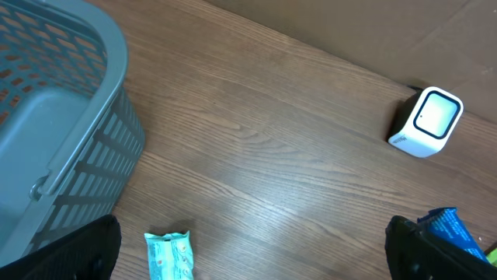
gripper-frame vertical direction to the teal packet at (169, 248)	down
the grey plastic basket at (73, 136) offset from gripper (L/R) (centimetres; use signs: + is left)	15.1
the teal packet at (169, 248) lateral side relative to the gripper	left
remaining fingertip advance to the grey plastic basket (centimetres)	12.2
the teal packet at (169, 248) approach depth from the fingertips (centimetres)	22.1
